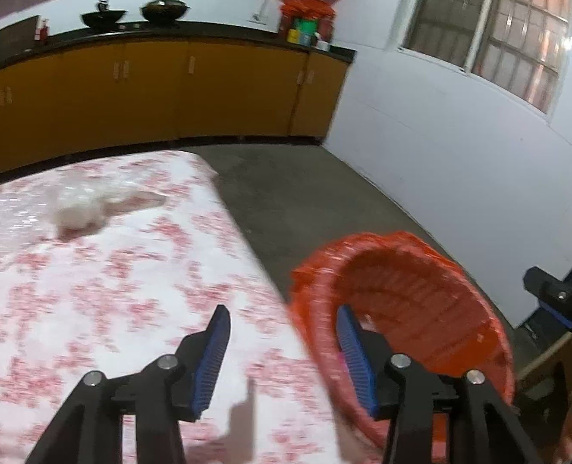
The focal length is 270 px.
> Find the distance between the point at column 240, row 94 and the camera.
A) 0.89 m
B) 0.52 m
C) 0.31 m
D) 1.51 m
D
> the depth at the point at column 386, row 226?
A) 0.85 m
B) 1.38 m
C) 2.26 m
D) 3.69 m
B
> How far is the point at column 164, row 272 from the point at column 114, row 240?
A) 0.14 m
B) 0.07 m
B
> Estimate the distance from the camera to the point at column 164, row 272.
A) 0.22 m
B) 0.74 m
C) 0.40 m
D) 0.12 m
A
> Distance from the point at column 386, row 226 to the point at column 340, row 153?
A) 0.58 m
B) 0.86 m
B
